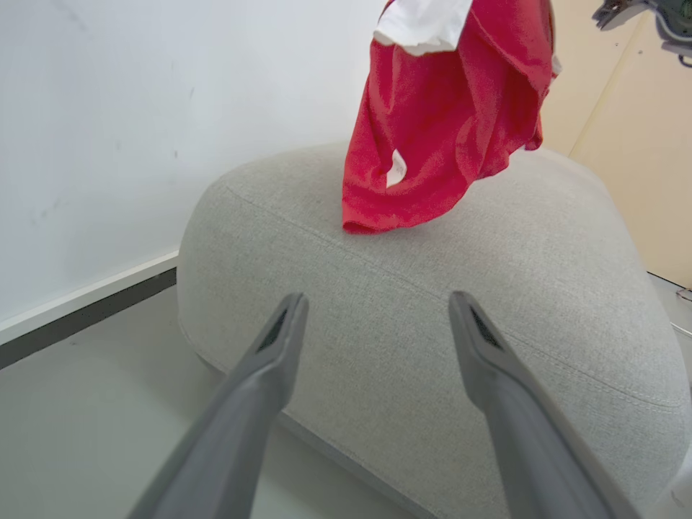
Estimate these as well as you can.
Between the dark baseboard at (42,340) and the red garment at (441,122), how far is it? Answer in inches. 24.2 inches
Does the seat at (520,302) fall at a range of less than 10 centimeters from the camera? no
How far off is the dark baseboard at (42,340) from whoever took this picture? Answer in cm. 52.0 centimeters
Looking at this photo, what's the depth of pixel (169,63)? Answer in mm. 516 millimeters
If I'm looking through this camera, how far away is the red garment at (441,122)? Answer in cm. 30.6 centimeters
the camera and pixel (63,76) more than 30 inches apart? no
